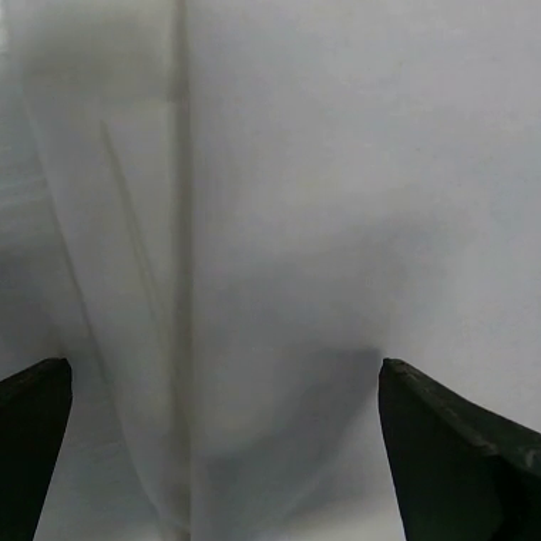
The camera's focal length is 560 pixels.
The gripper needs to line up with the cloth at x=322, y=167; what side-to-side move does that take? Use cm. Right 2.8 centimeters.
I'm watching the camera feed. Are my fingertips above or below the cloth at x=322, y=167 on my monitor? Below.
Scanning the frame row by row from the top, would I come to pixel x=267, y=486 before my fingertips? No.
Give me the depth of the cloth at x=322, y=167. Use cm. 15.3 centimeters.
